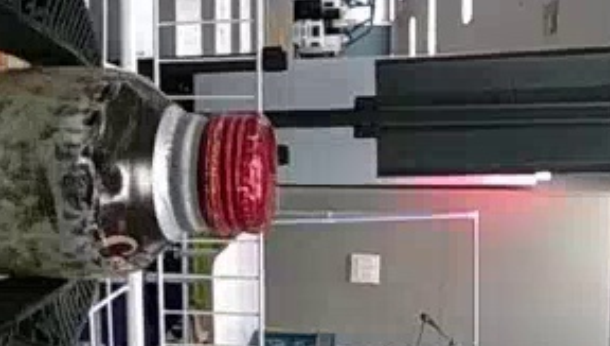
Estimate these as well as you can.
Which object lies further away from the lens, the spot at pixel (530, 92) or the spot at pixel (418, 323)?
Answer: spot at pixel (418, 323)
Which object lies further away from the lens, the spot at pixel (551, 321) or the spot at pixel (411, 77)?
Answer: spot at pixel (551, 321)
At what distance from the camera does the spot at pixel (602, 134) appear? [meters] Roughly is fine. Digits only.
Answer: 1.3
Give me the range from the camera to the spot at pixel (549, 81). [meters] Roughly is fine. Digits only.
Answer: 1.3
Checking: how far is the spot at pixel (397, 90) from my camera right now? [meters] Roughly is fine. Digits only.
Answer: 1.3
